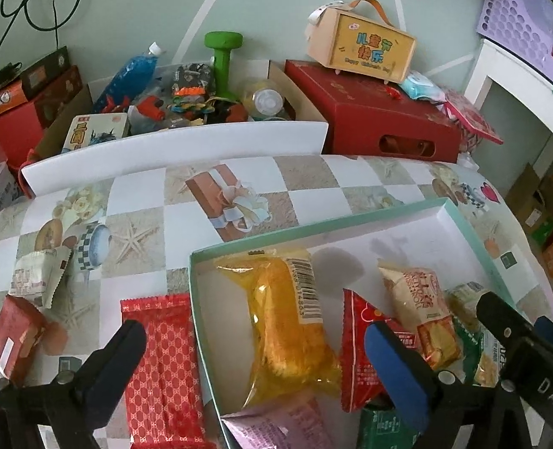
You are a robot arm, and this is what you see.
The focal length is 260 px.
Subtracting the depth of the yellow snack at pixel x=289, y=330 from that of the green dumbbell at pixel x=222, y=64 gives 295 mm.
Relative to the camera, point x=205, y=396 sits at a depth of 142 mm.
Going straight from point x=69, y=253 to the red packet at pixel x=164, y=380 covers 151 mm.
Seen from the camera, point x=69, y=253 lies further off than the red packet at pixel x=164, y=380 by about 48 mm.
